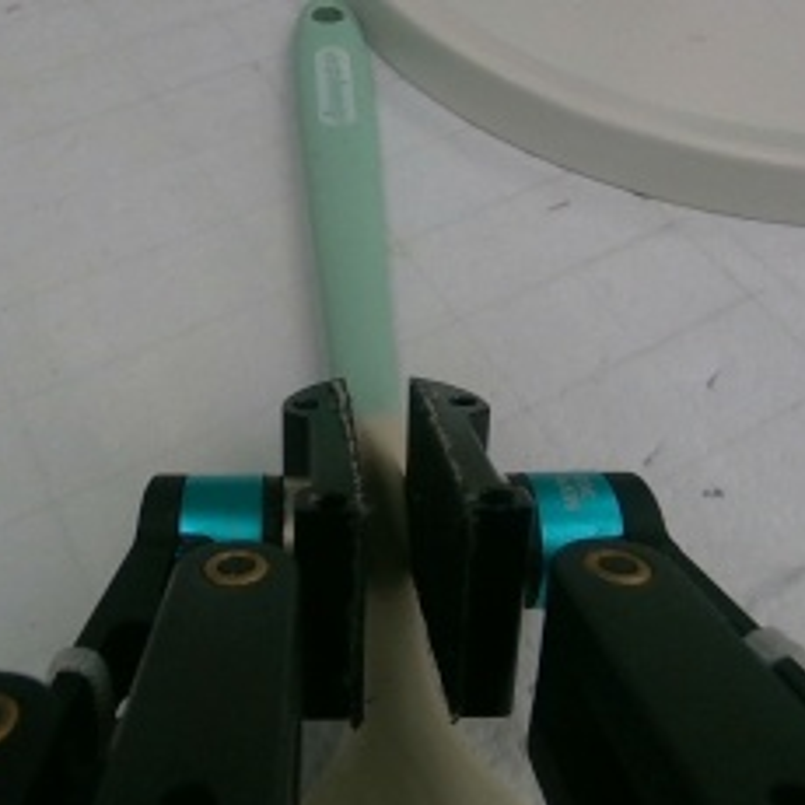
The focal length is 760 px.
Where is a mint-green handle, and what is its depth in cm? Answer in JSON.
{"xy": [334, 61], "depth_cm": 15.4}
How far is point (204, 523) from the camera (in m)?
0.08
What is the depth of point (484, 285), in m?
0.13
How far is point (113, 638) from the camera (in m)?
0.07
